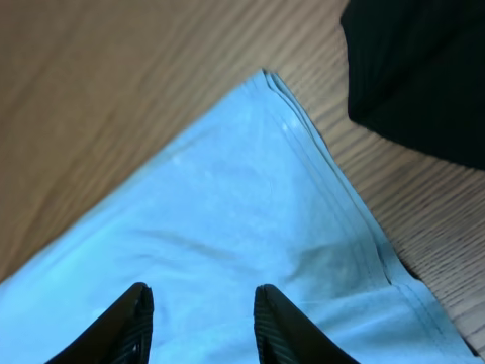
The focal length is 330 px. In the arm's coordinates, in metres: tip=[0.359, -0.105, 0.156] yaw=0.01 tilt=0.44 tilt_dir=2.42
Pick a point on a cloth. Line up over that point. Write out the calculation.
Cloth: pixel (237, 215)
Where the gripper would land: (275, 197)
Gap right in the picture ≈ -0.028 m
Gap up in the picture ≈ -0.017 m
Picture right, in the arm's axes = (cos(yaw), sin(yaw)) = (cos(0.01), sin(0.01)) = (1.000, 0.010)
Picture up, in the arm's axes = (-sin(yaw), cos(yaw)) = (-0.010, 1.000)
Move = gap right × picture right + gap up × picture up = -0.028 × (1.000, 0.010) + (-0.017) × (-0.010, 1.000) = (-0.028, -0.017) m
New position = tip + move = (0.359, -0.105) + (-0.028, -0.017) = (0.331, -0.122) m
Length of the move = √((-0.028)² + (-0.017)²) = 0.033 m
Lined up to begin with (within 0.02 m)? 0.033 ≥ 0.02, so no
